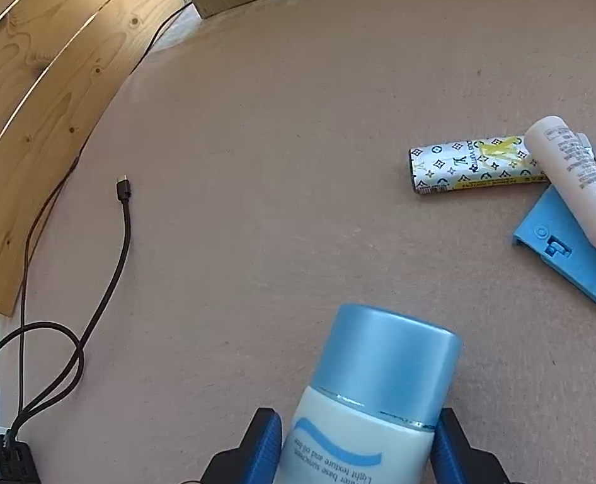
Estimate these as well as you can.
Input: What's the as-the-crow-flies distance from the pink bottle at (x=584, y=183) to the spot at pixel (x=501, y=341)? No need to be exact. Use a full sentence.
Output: Measured point to point, the pink bottle at (x=584, y=183) and the spot at pixel (x=501, y=341) are 7 centimeters apart.
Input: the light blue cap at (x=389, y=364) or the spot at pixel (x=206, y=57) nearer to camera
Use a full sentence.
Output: The light blue cap at (x=389, y=364) and the spot at pixel (x=206, y=57) differ in depth, and the closer of them is the light blue cap at (x=389, y=364).
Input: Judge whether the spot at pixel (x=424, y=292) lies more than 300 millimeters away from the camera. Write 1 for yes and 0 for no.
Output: 0
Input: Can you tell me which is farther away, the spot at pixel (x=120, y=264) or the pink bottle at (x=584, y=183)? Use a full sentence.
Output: Looking at the spot at pixel (x=120, y=264) and the pink bottle at (x=584, y=183), the one further back is the spot at pixel (x=120, y=264).
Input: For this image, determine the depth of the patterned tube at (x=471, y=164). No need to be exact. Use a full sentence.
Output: The camera sees the patterned tube at (x=471, y=164) at a depth of 15 centimeters.
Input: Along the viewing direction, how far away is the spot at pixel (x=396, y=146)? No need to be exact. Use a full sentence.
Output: The spot at pixel (x=396, y=146) lies at roughly 18 centimeters from the camera.
